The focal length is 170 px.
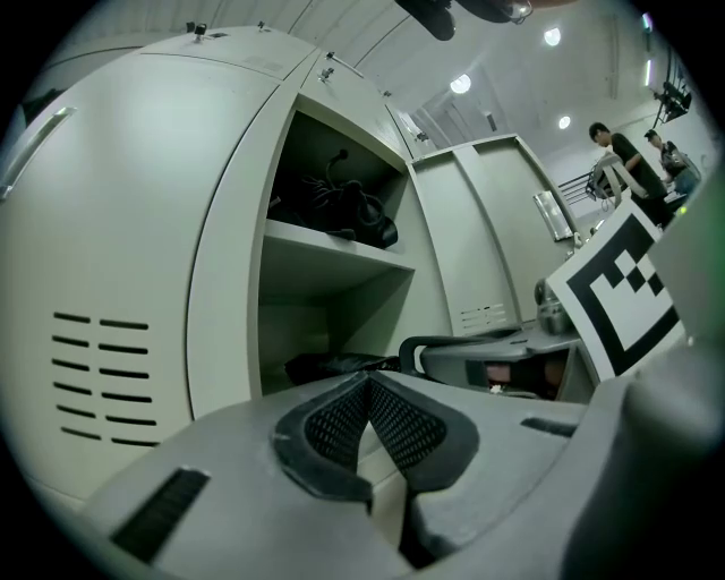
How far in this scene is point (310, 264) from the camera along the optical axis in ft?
0.794

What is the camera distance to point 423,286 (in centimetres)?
28.9

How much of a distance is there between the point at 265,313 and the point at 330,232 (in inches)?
13.93

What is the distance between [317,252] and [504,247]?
266 millimetres

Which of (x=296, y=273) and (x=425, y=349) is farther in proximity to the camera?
(x=296, y=273)

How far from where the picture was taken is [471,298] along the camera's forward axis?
23.1 cm

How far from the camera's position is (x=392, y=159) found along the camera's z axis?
0.296 metres

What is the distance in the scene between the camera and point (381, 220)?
0.245 metres

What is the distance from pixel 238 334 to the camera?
80 mm

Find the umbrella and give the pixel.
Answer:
(327, 366)

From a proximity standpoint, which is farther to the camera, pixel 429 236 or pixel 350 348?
pixel 350 348

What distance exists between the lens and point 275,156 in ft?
0.419

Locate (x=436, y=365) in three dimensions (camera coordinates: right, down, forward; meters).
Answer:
(0.065, 0.069, 0.137)

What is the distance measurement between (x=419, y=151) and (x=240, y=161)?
1.556 ft

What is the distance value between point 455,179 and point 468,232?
116 millimetres

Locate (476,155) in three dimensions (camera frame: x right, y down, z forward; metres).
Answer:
(0.219, -0.256, 0.246)

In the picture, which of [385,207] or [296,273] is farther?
[385,207]

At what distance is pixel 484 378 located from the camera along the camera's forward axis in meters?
0.097
